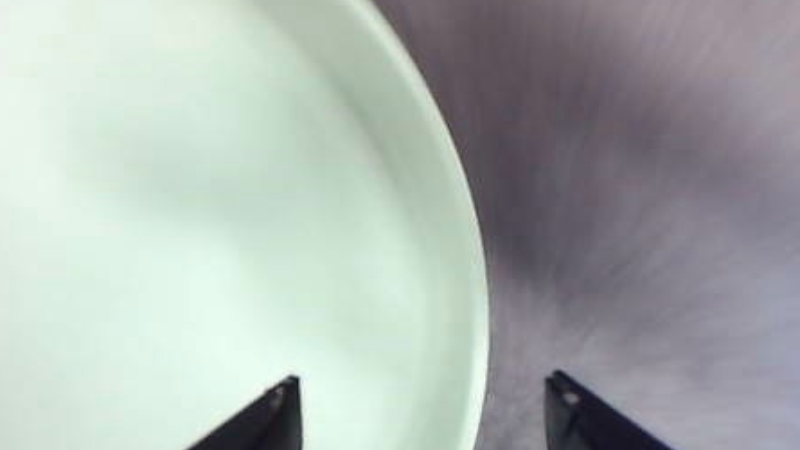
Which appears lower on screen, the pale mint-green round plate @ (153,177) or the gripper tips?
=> the gripper tips
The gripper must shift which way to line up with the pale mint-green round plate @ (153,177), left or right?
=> left
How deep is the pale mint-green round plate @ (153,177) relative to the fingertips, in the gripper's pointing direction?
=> 8.3 centimeters
